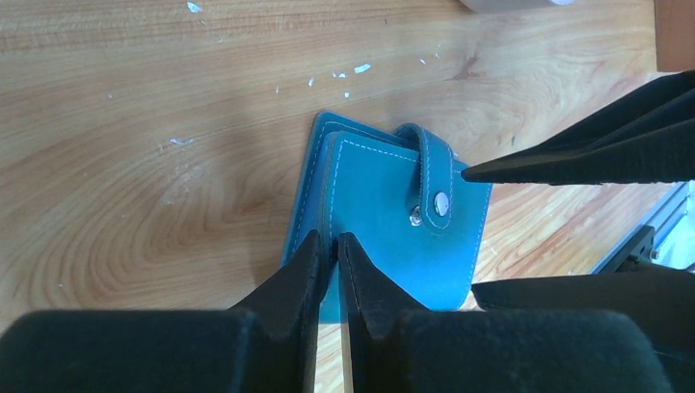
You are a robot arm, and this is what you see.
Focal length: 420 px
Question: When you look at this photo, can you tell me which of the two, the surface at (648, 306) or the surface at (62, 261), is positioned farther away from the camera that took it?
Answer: The surface at (648, 306).

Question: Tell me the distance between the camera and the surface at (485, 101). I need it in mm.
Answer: Approximately 231 mm.

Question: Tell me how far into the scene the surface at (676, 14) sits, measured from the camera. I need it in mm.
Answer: Approximately 388 mm.

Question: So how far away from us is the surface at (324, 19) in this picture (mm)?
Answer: Approximately 151 mm.

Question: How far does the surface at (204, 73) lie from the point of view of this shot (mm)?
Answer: Approximately 126 mm.

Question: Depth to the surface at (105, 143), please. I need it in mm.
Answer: Approximately 111 mm.

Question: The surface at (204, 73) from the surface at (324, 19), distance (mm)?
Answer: Approximately 51 mm.

